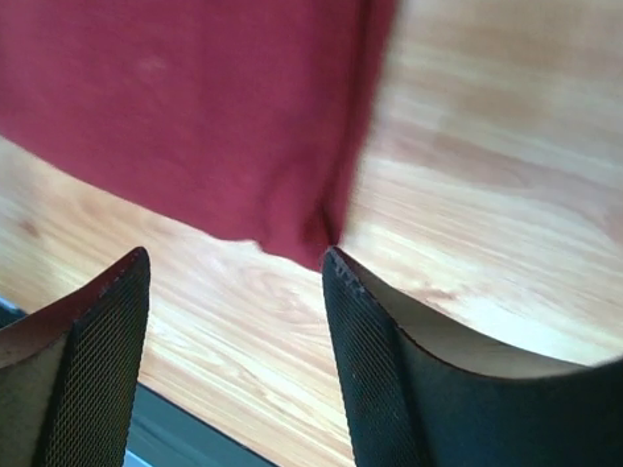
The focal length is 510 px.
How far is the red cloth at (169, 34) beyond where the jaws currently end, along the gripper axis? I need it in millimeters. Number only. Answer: 73
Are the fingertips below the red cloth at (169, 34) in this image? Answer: yes
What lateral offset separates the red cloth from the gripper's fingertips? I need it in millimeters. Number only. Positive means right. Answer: -24
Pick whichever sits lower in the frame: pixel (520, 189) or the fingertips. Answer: the fingertips
